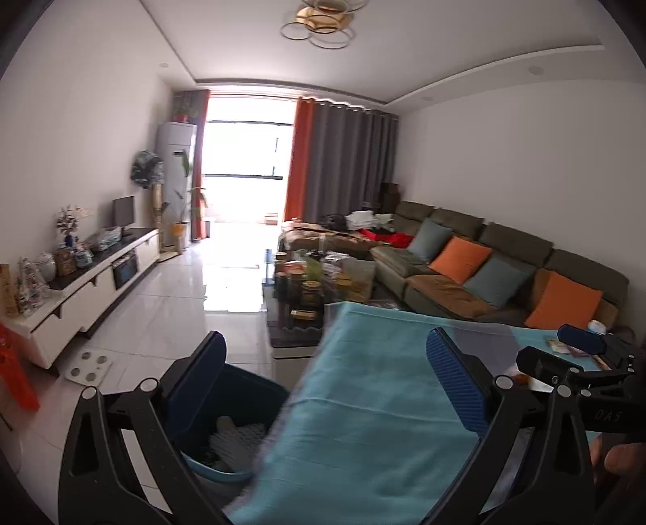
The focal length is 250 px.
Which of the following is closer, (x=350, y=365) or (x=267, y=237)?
(x=350, y=365)

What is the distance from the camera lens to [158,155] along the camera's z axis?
2446 mm

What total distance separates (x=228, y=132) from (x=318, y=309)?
11.825 feet

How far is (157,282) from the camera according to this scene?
2006mm

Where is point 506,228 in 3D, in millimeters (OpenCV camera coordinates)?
(1509, -270, 1648)

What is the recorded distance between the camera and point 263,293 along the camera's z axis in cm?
127.4

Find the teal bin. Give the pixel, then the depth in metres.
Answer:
[242,408], 0.372 metres

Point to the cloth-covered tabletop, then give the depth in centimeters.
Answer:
(363, 423), 23.7 centimeters

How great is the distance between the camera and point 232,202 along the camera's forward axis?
3939 mm

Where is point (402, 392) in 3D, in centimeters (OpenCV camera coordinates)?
(10.4, 17.7, 29.1)

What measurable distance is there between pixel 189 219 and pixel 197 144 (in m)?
1.097

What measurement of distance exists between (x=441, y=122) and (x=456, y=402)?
3466 mm

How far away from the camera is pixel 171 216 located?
2732mm

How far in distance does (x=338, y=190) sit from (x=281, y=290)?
2777 mm

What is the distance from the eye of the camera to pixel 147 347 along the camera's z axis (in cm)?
117.5

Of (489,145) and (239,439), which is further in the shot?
(489,145)

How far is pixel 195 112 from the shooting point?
269.8 cm

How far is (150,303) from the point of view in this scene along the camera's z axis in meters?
1.658

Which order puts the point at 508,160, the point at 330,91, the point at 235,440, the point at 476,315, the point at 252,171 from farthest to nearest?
the point at 252,171 > the point at 330,91 > the point at 508,160 > the point at 476,315 > the point at 235,440
